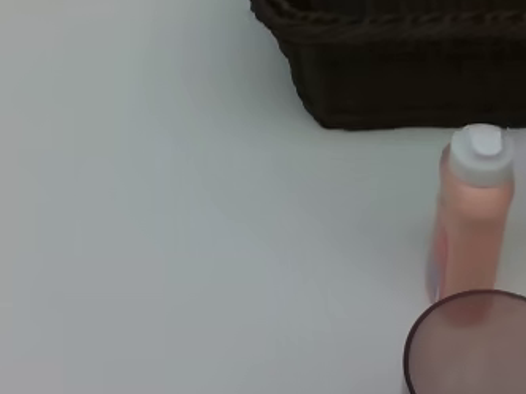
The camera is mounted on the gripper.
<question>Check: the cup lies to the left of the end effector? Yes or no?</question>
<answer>No</answer>
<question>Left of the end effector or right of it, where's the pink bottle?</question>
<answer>Right</answer>
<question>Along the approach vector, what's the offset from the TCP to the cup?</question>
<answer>23.7 centimetres</answer>
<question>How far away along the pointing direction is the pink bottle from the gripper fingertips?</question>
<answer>27.4 centimetres</answer>
